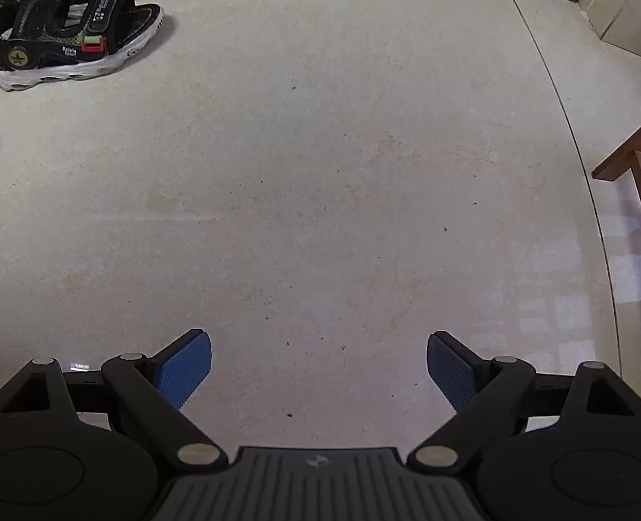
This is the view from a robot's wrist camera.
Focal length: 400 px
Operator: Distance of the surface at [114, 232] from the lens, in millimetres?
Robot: Its depth is about 271 mm.
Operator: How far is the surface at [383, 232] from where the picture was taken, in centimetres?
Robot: I'd say 28.3 cm.
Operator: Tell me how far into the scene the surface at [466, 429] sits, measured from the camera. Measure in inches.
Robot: 2.5 in or so.
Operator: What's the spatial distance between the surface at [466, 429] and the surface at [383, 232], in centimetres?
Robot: Somewhere around 22.6 cm.
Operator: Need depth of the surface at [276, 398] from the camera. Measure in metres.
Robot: Close to 0.245 m.
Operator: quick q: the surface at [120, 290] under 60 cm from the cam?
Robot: yes
